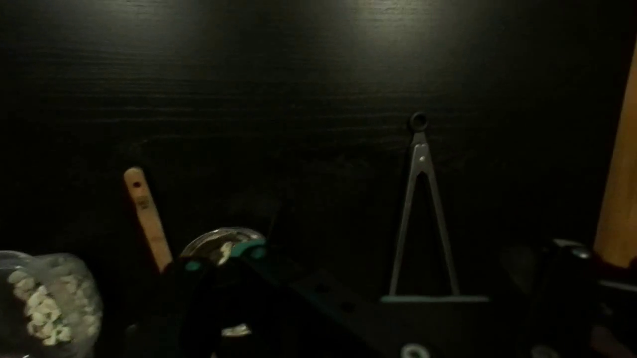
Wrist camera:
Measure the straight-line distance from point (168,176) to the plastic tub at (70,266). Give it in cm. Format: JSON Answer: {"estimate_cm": 15.5}
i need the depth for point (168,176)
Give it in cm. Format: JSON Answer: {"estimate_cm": 43.1}
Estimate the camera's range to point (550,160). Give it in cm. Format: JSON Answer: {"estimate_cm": 42.1}
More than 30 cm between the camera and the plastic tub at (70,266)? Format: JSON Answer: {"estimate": true}
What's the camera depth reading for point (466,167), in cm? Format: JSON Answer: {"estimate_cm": 42.4}
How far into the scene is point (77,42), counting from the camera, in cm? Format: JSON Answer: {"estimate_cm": 39.9}
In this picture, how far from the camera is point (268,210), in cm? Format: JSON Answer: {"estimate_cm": 44.0}
